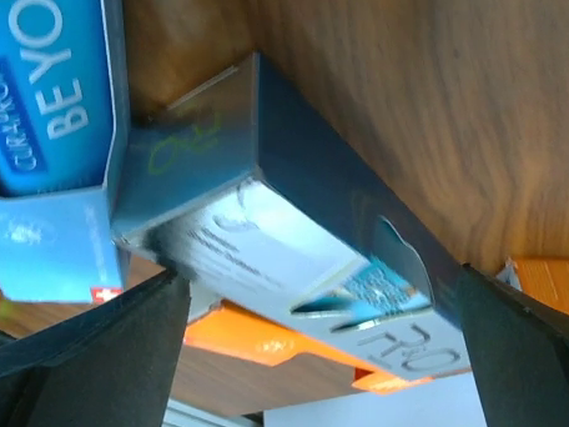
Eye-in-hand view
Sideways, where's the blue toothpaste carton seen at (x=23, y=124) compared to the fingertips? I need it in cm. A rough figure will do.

6 cm left

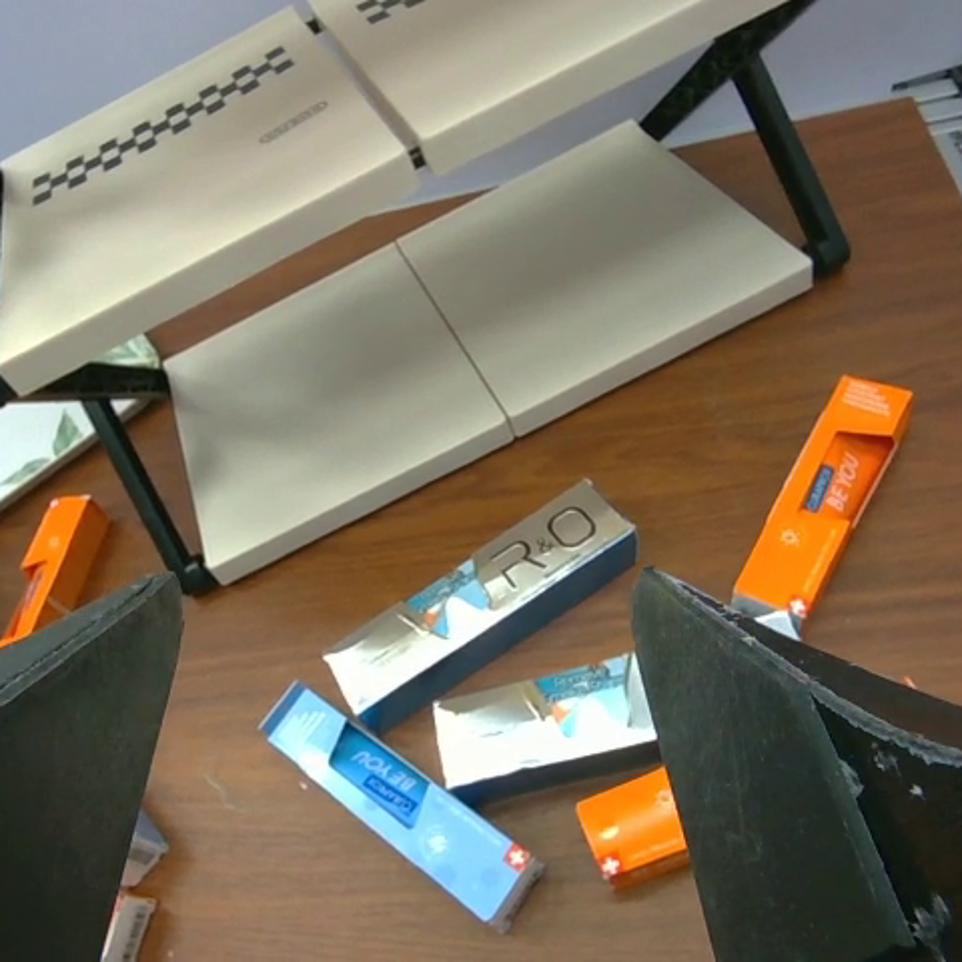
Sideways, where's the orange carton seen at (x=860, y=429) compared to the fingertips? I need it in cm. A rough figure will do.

25 cm right

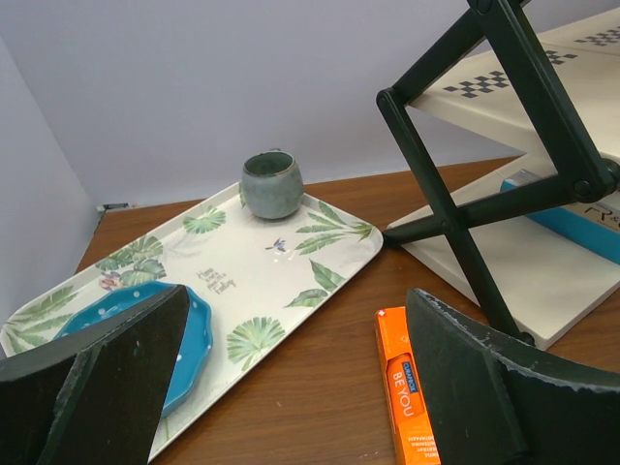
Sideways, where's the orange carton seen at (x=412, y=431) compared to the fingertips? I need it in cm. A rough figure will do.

9 cm right

